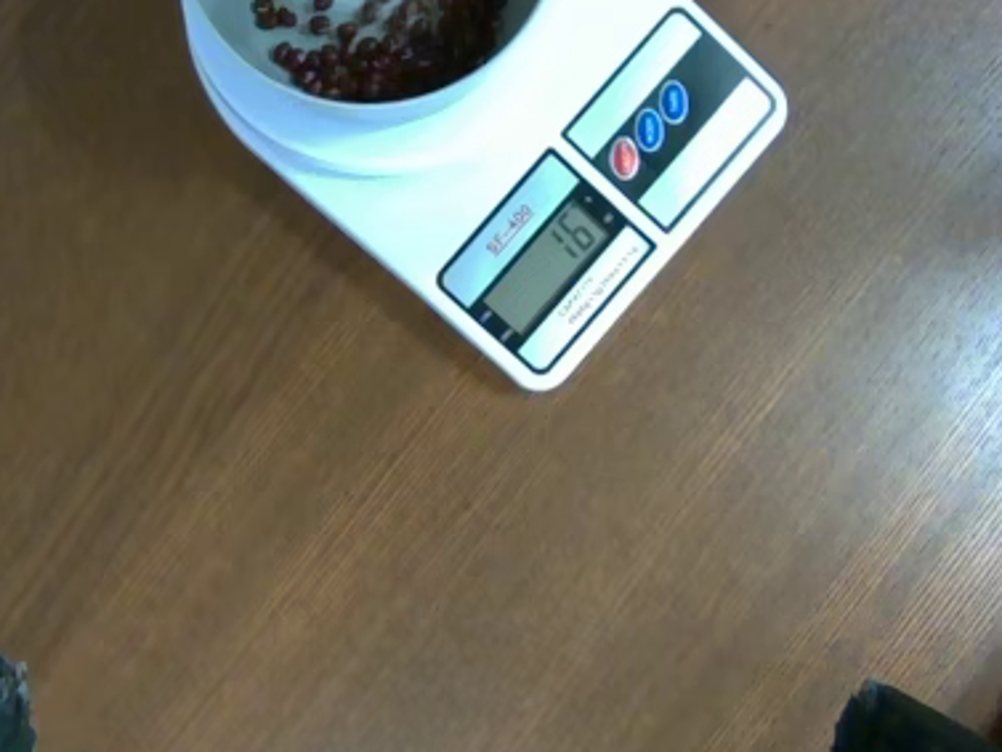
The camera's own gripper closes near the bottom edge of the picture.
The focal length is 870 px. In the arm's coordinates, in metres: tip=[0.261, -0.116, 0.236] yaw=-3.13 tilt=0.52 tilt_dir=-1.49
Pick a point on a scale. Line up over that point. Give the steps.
Scale: pixel (524, 200)
Spot straight below the gripper: (464, 543)
Gap right in the picture: about 0.022 m
Gap up in the picture: about 0.131 m
Picture right, in the arm's axes = (cos(yaw), sin(yaw)) = (cos(-3.13), sin(-3.13)) = (-1.000, -0.012)
Picture up, in the arm's axes = (-sin(yaw), cos(yaw)) = (0.012, -1.000)
Move = gap right * picture right + gap up * picture up = 0.022 * (-1.000, -0.012) + 0.131 * (0.012, -1.000) = (-0.020, -0.131) m
Target = tip + move = (0.261, -0.116) + (-0.020, -0.131) = (0.241, -0.247) m
Length of the move = sqrt((-0.020)^2 + (-0.131)^2) = 0.133 m
Lined up to begin with (within 0.02 m)? 0.133 >= 0.02, so no
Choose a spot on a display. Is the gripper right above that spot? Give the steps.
Display: pixel (570, 240)
Spot straight below the gripper: (464, 543)
Gap right in the picture: about 0.038 m
Gap up in the picture: about 0.117 m
Picture right, in the arm's axes = (cos(yaw), sin(yaw)) = (cos(-3.13), sin(-3.13)) = (-1.000, -0.012)
Picture up, in the arm's axes = (-sin(yaw), cos(yaw)) = (0.012, -1.000)
Move = gap right * picture right + gap up * picture up = 0.038 * (-1.000, -0.012) + 0.117 * (0.012, -1.000) = (-0.037, -0.117) m
Target = tip + move = (0.261, -0.116) + (-0.037, -0.117) = (0.224, -0.233) m
Length of the move = sqrt((-0.037)^2 + (-0.117)^2) = 0.123 m
Lined up (within 0.02 m)? 0.123 >= 0.02, so no
